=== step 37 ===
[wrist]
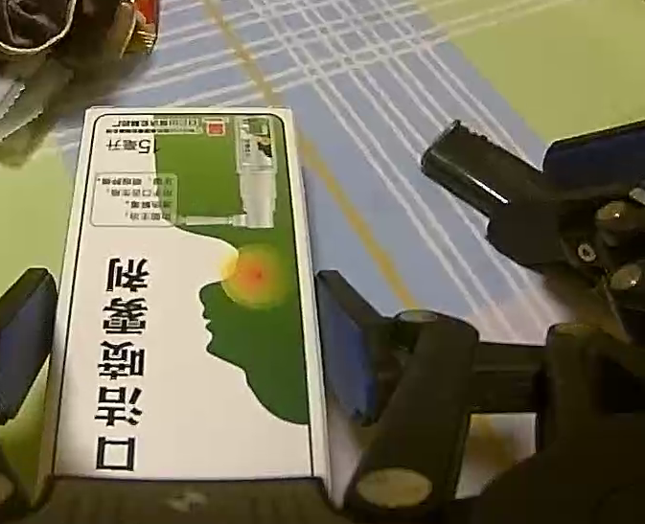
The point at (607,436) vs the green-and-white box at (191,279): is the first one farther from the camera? no
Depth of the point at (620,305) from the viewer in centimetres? 13.4 cm
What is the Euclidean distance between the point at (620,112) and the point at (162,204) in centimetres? 17.8 cm
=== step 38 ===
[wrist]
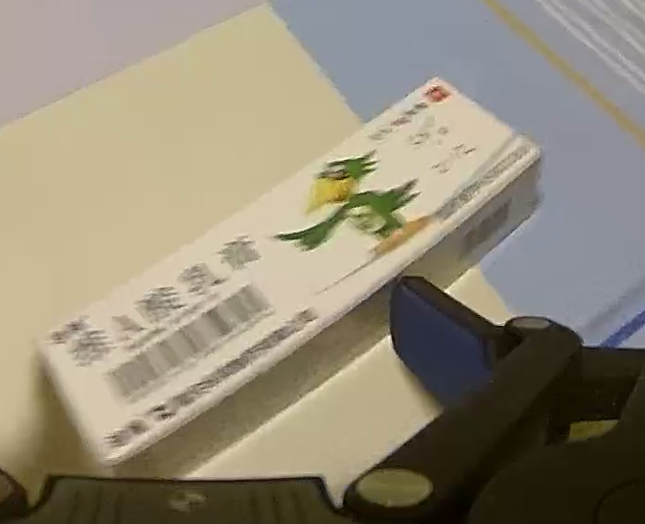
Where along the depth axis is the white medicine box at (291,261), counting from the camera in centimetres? 16.2 cm
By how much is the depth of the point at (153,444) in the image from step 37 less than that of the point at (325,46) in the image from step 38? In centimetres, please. 11.2 cm
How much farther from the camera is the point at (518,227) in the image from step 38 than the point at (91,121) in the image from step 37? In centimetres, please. 2.8 cm
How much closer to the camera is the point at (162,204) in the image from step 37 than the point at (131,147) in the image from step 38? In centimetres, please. 6.7 cm
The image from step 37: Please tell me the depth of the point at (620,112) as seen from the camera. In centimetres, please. 24.7 cm
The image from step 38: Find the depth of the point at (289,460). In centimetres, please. 16.5 cm
